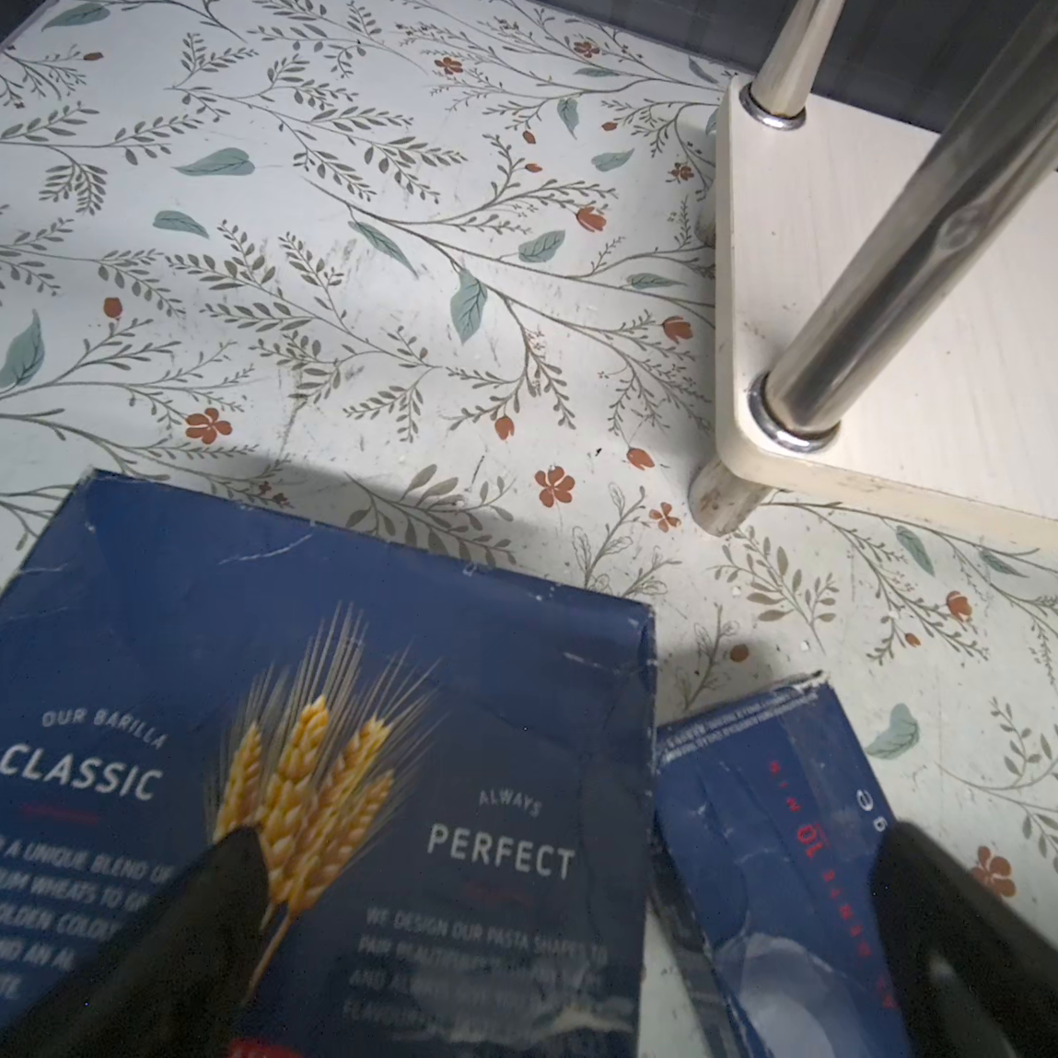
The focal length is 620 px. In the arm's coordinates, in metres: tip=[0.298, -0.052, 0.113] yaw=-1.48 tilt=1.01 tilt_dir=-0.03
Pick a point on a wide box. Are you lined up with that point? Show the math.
Wide box: at (277, 718)
Where the gripper would land if lowered straight down: (532, 872)
Gap right in the image ~ -0.053 m
Gap up in the image ~ 0.025 m
Image right, in the arm's axes = (cos(yaw), sin(yaw)) = (cos(-1.48), sin(-1.48)) = (0.091, -0.996)
Image up, in the arm's axes = (-sin(yaw), cos(yaw)) = (0.996, 0.091)
Move = gap right * image right + gap up * image up = -0.053 * (0.091, -0.996) + 0.025 * (0.996, 0.091) = (0.020, 0.055) m
Goal = tip + move = (0.298, -0.052) + (0.020, 0.055) = (0.318, 0.003) m
Distance to move = sqrt(0.020**2 + 0.055**2) = 0.059 m
Lined up (within 0.02 m)? 0.059 >= 0.02, so no
